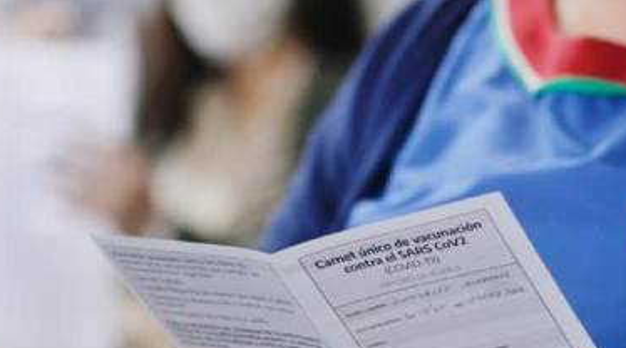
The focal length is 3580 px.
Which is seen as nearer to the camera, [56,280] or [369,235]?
[369,235]

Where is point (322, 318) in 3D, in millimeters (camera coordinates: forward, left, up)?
(2160, -6, -87)

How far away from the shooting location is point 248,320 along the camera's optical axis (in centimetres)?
229

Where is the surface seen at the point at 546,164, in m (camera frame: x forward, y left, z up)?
(2.57, -0.17, 0.01)

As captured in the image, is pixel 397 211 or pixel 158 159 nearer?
pixel 397 211

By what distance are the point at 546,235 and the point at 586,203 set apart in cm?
4

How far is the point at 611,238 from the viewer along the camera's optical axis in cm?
248

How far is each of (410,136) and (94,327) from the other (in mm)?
3382

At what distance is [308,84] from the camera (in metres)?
5.31

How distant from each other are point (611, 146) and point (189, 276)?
406 mm

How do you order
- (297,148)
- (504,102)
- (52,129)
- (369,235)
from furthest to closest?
(52,129) > (297,148) > (504,102) > (369,235)

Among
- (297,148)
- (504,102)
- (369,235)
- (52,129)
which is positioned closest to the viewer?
(369,235)

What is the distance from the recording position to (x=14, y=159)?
21.6 feet

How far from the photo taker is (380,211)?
278 centimetres

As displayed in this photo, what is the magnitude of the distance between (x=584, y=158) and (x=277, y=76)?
307 centimetres

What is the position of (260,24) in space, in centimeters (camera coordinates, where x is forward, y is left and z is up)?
(556, 8, 23)

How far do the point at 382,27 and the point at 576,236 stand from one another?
2.11 ft

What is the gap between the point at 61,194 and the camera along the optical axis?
5626 mm

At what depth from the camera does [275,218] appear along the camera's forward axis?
3.16 metres

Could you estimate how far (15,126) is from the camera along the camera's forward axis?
248 inches

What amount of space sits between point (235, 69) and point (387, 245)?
3648 millimetres

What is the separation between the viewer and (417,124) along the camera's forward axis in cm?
288

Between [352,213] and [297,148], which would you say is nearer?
[352,213]
